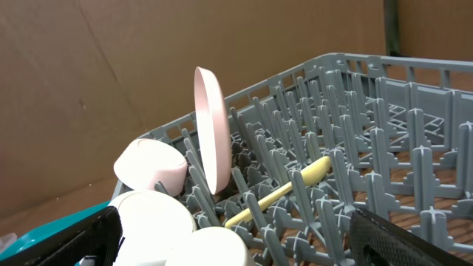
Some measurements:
Horizontal alignment with the yellow spoon requires moving which way, left or right?
=> right
How far is the yellow spoon in front of your fingers, counting only the direction they point?
=> about 0.173m
